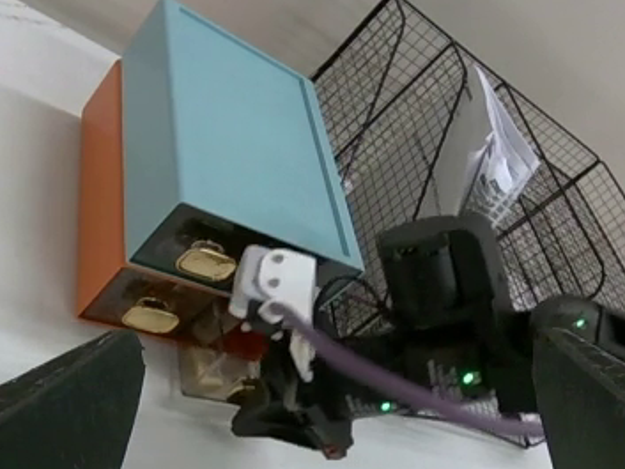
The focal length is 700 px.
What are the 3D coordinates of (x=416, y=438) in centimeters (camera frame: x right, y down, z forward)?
(10.7, 20.8, 69.2)

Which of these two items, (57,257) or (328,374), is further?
(57,257)

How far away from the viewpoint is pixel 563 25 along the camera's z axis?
0.815 meters

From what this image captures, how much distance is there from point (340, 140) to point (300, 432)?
428 millimetres

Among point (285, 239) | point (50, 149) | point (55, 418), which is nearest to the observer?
point (55, 418)

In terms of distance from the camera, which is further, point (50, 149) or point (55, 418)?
point (50, 149)

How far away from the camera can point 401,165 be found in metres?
0.728

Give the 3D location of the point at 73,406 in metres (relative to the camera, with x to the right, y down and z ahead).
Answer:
(-0.039, 0.028, 0.114)

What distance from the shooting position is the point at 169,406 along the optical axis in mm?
520

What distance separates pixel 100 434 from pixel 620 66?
895 mm

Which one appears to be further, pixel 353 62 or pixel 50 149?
pixel 353 62

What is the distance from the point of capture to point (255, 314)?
40.9cm

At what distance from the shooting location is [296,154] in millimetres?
566

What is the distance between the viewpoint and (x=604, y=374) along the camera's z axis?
0.350 feet

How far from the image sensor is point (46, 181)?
22.74 inches

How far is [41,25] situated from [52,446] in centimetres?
67.2

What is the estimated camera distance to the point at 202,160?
1.565 ft

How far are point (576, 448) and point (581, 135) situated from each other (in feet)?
2.995

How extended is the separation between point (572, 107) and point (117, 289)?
2.203 feet

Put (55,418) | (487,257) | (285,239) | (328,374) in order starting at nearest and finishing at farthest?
(55,418) → (487,257) → (328,374) → (285,239)

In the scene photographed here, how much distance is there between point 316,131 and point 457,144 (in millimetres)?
138

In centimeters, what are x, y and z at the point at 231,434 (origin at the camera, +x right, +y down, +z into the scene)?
(-6.3, 15.7, 54.0)

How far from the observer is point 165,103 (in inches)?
19.91
